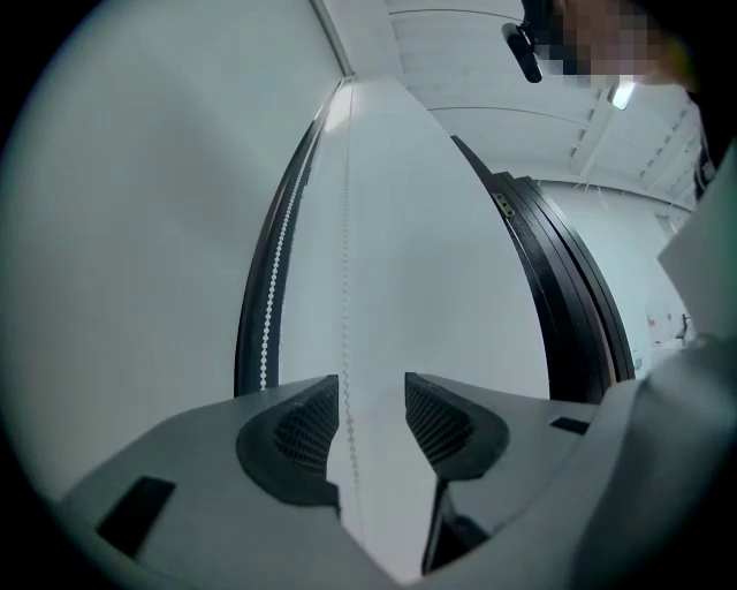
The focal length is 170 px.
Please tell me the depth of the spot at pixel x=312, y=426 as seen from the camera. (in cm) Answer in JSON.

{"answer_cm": 6.7}

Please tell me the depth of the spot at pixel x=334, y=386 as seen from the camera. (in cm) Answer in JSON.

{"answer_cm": 8.9}

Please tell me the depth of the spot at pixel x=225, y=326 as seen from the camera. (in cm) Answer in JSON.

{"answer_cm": 13.3}

